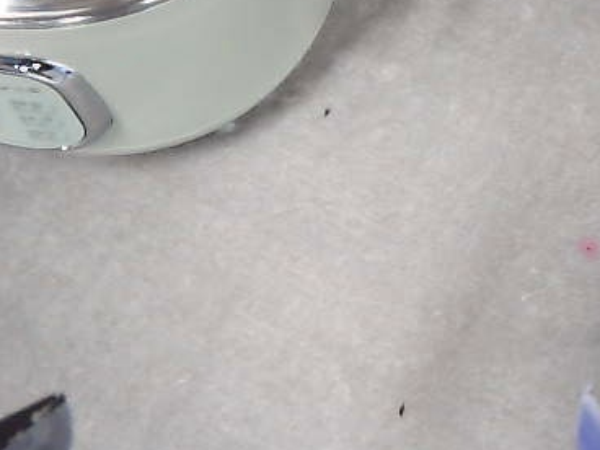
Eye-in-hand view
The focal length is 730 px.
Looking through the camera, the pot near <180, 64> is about 320 millimeters away.
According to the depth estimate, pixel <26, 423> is 99 millimeters from the camera.
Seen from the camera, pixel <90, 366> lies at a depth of 375 millimeters.
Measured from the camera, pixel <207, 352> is 377 millimeters away.
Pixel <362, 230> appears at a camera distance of 396 millimeters.
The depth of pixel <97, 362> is 376 millimeters.
